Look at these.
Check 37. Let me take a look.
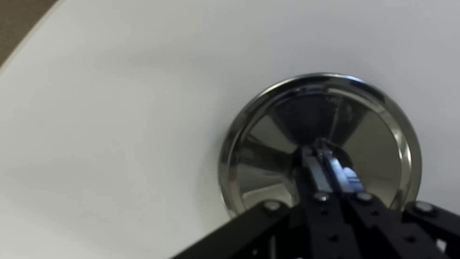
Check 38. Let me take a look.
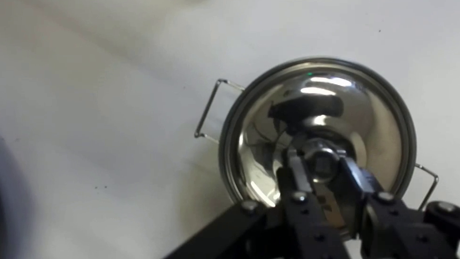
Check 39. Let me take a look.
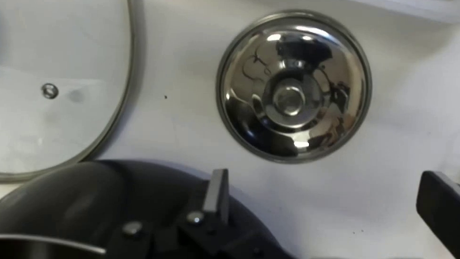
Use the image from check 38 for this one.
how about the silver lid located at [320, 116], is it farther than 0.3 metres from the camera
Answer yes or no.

No

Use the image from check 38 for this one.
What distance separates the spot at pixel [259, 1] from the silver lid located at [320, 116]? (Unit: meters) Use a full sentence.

The distance of the spot at pixel [259, 1] from the silver lid located at [320, 116] is about 0.077 metres.

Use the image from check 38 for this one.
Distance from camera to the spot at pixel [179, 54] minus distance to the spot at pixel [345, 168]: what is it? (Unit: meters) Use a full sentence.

The distance from the camera to the spot at pixel [179, 54] exceeds that to the spot at pixel [345, 168] by 0.059 metres.

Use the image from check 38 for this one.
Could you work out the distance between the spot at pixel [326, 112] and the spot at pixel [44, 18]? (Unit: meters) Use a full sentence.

distance from the spot at pixel [326, 112] to the spot at pixel [44, 18] is roughly 0.168 metres

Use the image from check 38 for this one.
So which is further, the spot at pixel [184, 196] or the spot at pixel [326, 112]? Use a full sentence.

Measured from the camera, the farther of the spot at pixel [184, 196] and the spot at pixel [326, 112] is the spot at pixel [184, 196].

